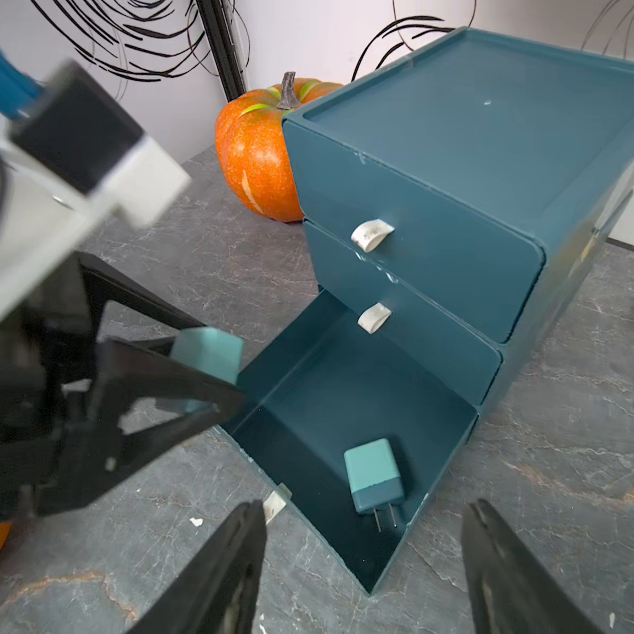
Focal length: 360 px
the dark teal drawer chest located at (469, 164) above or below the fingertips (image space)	above
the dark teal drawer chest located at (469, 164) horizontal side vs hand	right
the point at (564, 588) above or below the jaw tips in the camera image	below
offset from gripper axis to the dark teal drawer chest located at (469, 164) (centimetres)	5.5 to the right and 7.1 up
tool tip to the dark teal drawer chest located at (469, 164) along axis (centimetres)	13.8
